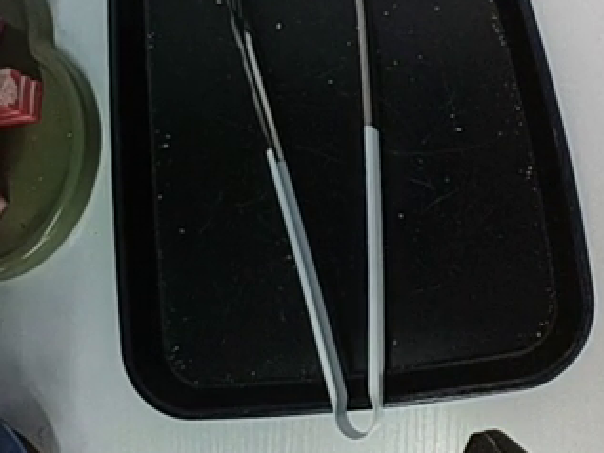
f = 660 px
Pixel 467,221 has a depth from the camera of 330 millimetres.
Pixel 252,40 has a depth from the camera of 373 millimetres.
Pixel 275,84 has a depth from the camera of 366 millimetres.
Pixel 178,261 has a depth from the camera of 366 millimetres.
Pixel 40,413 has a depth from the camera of 376 millimetres.
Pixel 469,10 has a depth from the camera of 343 millimetres.
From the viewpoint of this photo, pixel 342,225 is 346 millimetres away.
